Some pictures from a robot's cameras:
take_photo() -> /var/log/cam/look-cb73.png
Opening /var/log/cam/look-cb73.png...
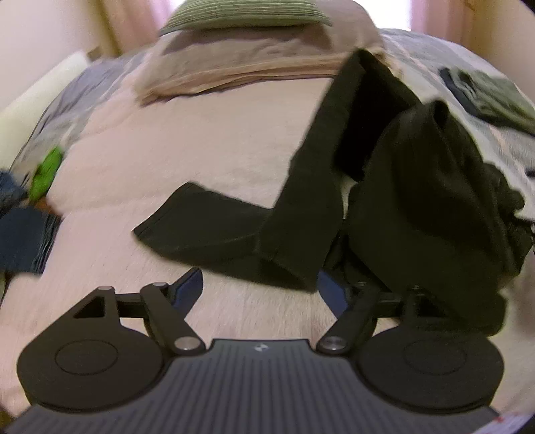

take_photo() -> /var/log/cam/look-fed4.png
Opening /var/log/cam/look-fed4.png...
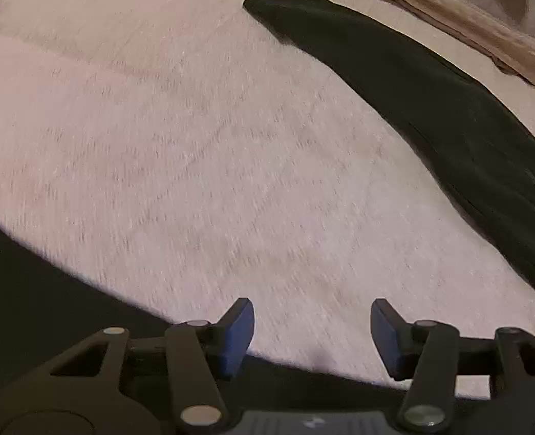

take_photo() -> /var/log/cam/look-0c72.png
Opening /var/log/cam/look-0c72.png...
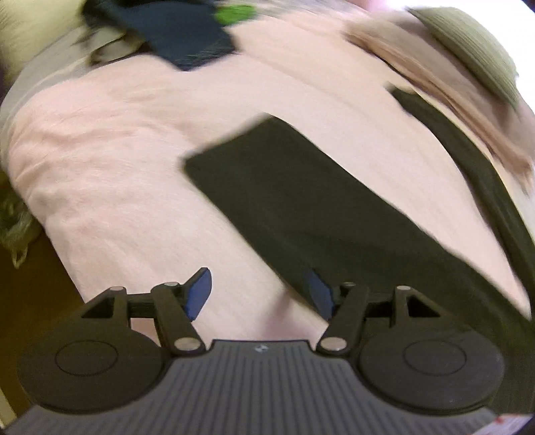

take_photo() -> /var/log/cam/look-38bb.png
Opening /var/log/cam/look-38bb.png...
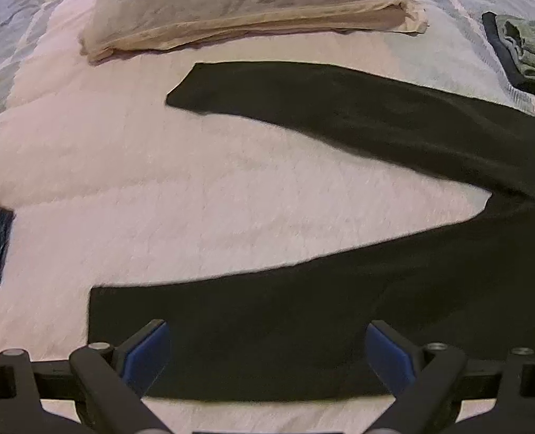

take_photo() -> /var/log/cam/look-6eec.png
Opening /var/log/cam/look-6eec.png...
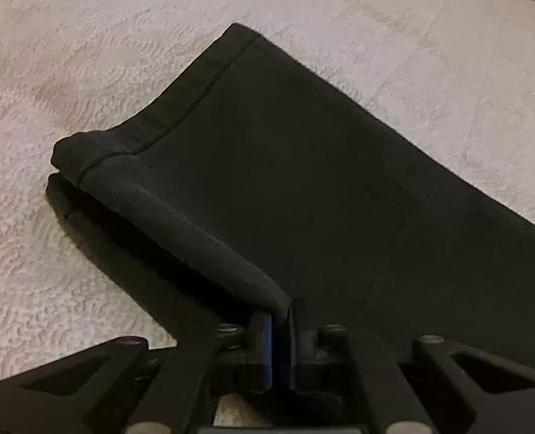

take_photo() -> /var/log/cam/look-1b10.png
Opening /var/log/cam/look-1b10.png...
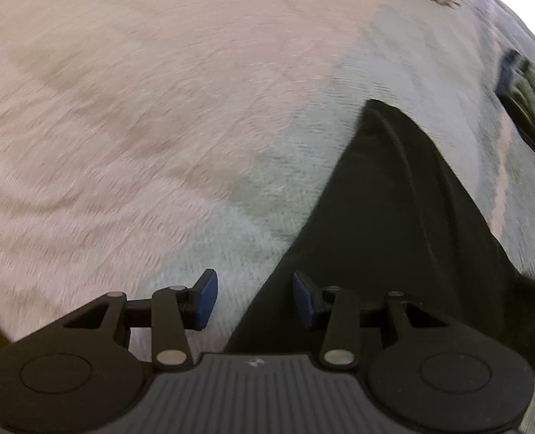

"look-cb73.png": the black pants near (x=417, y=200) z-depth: 18.1 cm
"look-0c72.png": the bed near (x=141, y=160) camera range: 23.4 cm
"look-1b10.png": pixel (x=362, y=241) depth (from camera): 19.5 cm
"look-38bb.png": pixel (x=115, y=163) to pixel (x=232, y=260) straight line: 28.8 cm
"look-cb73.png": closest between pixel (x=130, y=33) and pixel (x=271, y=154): pixel (x=271, y=154)
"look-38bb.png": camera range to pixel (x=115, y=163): 63.3 cm
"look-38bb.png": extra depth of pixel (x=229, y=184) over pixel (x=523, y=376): 50.9 cm
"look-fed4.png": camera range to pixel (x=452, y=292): 25.9 cm
